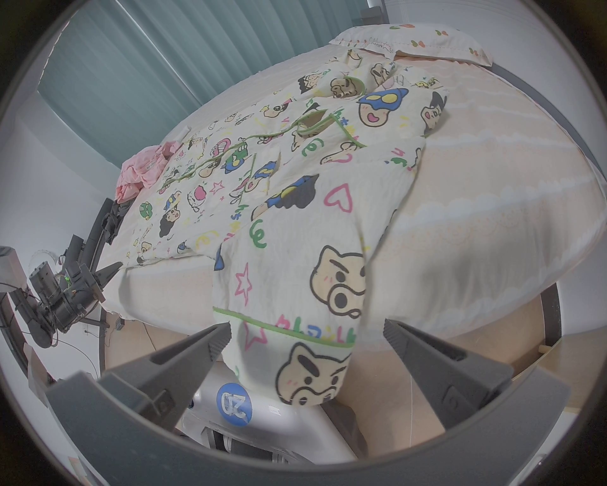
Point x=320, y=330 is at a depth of 0.08 m.
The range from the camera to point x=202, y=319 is 0.14 m.
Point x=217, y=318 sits 0.11 m from the camera.
